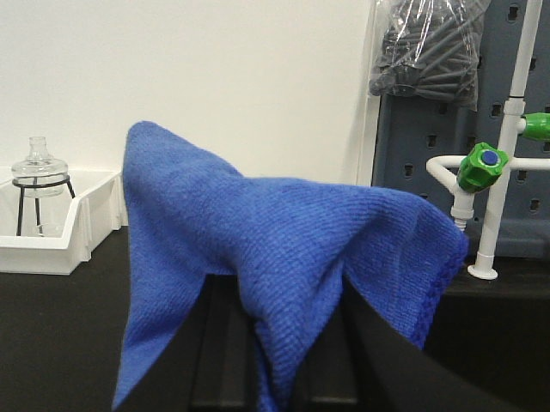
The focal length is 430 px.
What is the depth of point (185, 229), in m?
0.12
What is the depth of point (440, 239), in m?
0.12
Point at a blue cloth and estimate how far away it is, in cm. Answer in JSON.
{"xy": [289, 235], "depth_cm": 9.7}
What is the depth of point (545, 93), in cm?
74.7
